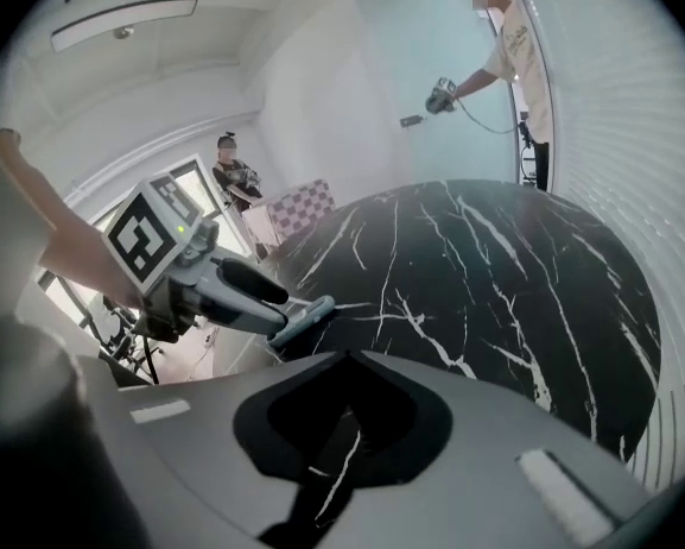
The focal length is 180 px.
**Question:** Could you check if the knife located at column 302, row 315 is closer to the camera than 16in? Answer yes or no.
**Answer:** yes

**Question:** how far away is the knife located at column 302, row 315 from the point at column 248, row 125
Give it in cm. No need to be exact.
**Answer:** 359cm

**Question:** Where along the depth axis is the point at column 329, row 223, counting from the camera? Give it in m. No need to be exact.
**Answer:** 0.55m

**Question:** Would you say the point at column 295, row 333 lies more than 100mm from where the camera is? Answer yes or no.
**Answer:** yes

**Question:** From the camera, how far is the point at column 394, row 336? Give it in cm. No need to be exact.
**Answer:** 18cm

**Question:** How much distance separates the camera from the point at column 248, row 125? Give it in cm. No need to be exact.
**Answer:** 224cm

